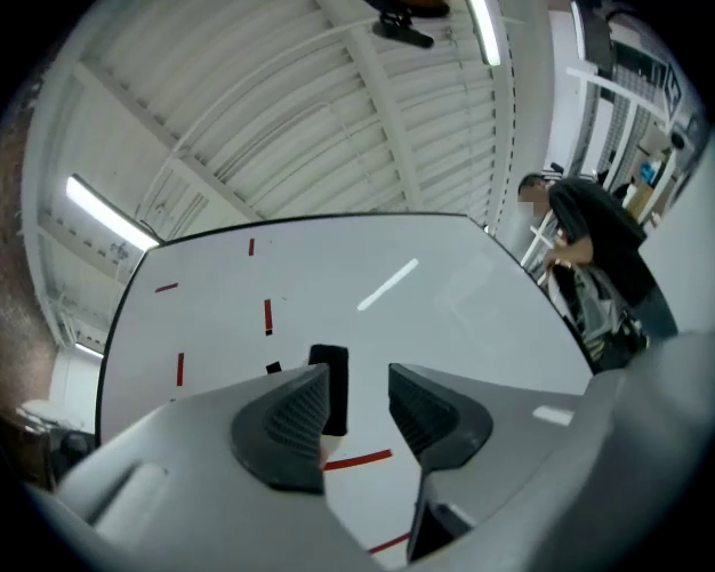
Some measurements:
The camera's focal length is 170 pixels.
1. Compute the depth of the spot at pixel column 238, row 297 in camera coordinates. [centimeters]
~27.4 centimeters.
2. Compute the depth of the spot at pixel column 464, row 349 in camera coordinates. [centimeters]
~27.2 centimeters.
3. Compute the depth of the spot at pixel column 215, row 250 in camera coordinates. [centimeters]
~33.6 centimeters.
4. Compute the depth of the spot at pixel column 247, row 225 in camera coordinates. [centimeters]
~40.4 centimeters.
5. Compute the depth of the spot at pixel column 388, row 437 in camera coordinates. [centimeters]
~18.1 centimeters.
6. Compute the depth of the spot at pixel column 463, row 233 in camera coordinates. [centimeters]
~54.8 centimeters.
